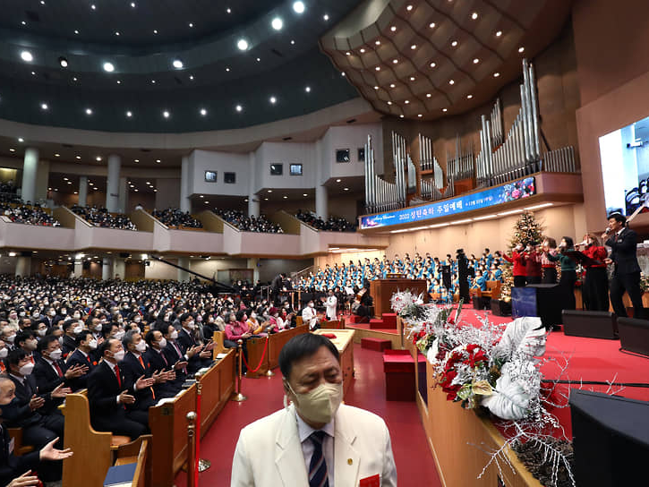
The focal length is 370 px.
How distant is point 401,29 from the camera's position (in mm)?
14379

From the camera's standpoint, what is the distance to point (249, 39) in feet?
66.4

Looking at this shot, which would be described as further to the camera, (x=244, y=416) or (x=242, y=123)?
(x=242, y=123)

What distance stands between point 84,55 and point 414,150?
20.1m

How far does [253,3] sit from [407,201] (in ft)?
43.0

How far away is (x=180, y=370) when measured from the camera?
5831mm

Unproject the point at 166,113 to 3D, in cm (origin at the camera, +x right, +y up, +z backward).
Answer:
(-1114, 914, -2576)

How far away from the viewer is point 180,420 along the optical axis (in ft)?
12.8

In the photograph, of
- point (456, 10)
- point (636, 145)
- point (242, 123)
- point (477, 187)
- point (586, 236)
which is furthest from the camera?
point (242, 123)

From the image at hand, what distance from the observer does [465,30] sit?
533 inches

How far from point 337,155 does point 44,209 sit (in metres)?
19.0

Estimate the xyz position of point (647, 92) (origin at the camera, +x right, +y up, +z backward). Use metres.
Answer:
(8.11, 3.80, -9.71)

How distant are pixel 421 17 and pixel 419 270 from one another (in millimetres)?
9286

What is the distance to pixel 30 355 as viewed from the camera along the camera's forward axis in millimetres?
4318

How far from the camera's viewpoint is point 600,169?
11504 millimetres

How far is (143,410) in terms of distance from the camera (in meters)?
4.42

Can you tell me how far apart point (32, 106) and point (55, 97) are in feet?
5.41

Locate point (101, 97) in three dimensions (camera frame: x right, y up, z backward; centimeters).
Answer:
(-1519, 997, -2484)

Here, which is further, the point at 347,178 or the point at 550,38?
the point at 347,178

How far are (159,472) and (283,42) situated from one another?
20.5 metres

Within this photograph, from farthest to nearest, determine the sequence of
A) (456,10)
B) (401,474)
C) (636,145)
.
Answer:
1. (456,10)
2. (636,145)
3. (401,474)

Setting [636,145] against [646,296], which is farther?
[636,145]

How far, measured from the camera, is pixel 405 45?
14796mm
